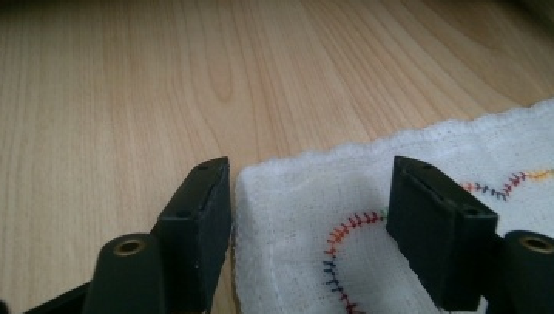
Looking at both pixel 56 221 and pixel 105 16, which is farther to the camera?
pixel 105 16

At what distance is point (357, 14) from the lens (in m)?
0.160

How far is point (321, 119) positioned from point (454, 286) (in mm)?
76

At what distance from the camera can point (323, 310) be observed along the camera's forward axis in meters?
0.098

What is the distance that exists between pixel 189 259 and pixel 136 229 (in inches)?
1.90

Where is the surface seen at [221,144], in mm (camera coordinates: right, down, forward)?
(-20, -4, 122)

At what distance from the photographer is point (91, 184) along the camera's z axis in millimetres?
112

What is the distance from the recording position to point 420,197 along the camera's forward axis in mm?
77

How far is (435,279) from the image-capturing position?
72mm

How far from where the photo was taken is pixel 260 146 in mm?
123

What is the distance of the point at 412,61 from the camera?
0.148 meters

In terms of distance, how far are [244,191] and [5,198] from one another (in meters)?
0.076

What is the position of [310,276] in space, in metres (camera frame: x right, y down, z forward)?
(0.010, 0.036, 0.103)

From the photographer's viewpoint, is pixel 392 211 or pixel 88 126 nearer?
pixel 392 211

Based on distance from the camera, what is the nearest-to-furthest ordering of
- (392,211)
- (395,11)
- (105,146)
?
(392,211)
(105,146)
(395,11)

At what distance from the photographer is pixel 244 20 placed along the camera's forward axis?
154 millimetres

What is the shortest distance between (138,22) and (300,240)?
11.8 cm

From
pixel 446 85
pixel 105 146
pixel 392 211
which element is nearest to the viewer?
pixel 392 211

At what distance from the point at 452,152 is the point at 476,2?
97mm

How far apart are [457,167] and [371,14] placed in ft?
0.277

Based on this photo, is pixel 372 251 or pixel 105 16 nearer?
pixel 372 251

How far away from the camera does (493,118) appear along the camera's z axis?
136 millimetres

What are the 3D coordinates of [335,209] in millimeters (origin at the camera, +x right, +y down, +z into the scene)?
(20, 18, 113)
